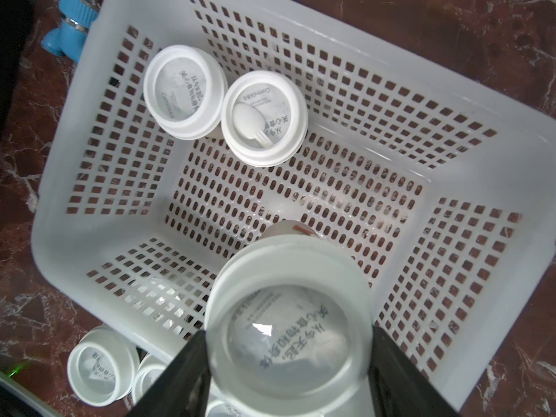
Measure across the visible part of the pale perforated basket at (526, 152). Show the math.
Actual size ≈ 35.7 cm
Edge pixels: (63, 110), (523, 308)
Apparent size = √((523 - 63)² + (308 - 110)²) = 501 px
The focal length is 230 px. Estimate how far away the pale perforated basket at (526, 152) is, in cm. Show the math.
Depth = focal length × actual size / apparent size = 230 × 35.7 / 501 = 16.4 cm
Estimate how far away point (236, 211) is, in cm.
28.2
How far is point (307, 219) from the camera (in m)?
0.265
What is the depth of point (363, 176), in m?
0.256
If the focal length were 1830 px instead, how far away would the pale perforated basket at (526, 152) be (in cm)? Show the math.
Depth = focal length × actual size / apparent size = 1830 × 35.7 / 501 = 130.4 cm
